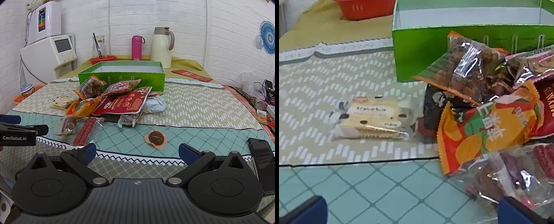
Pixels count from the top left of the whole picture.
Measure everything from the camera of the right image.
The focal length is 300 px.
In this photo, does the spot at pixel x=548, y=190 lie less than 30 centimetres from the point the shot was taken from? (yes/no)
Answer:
yes
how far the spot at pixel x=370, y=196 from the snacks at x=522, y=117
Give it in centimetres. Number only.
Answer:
13
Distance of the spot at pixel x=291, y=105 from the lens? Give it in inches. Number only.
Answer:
14
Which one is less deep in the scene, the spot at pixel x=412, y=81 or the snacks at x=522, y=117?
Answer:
snacks at x=522, y=117
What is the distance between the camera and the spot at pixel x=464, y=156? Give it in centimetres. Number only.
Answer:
24
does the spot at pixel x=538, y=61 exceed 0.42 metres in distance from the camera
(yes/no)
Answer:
no
